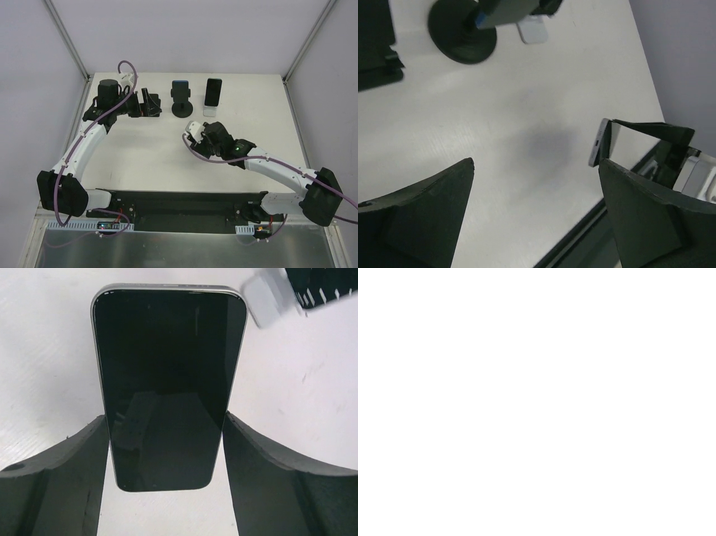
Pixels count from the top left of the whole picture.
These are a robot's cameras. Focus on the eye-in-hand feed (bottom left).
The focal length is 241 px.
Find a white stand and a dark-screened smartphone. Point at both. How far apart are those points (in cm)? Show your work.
White stand: pixel (272, 297), depth ≈ 33.1 cm
Dark-screened smartphone: pixel (168, 358), depth ≈ 11.7 cm
Difference across the image ≈ 18.4 cm
Depth difference = 33.1 − 11.7 = 21.4 cm
Distance = √(difference across the image² + depth difference²) = √(18.4² + 21.4²) = 28.2 cm
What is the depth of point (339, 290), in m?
0.271
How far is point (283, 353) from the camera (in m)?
0.349
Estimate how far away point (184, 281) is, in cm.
28.4
